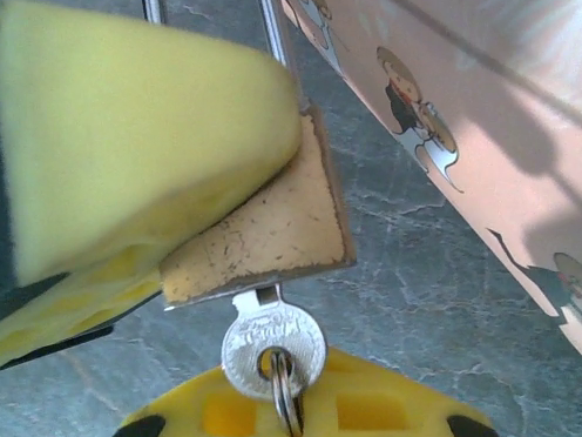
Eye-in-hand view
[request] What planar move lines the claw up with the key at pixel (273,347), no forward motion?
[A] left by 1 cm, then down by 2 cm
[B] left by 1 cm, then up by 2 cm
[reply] [B]
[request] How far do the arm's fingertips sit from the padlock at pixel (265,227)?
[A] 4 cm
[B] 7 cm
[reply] [A]
